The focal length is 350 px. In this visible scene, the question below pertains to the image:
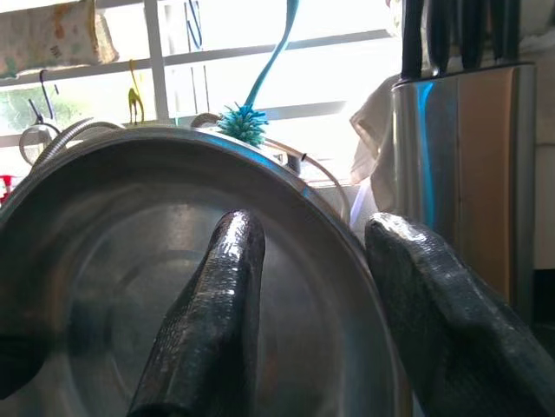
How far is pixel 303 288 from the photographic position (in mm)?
141

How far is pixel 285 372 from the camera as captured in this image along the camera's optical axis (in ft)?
0.465

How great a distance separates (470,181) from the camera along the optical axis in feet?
0.959

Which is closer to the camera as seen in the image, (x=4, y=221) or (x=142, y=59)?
(x=4, y=221)

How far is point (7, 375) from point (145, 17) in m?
0.580

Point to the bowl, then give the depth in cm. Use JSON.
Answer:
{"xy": [113, 261], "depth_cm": 17.4}

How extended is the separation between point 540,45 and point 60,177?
1.515 ft

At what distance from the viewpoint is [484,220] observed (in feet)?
0.962

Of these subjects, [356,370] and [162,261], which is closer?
[356,370]

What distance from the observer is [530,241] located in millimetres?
295

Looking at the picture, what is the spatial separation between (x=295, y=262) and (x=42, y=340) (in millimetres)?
136

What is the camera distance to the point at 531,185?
0.288 meters

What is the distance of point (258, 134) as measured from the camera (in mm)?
396

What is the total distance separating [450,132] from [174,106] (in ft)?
1.542

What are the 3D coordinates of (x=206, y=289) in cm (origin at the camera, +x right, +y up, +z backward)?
(-1.3, -1.4, -6.4)

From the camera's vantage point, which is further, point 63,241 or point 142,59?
point 142,59

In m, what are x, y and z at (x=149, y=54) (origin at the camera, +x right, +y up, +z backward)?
(-0.216, 0.266, -0.583)

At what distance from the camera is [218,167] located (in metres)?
0.142
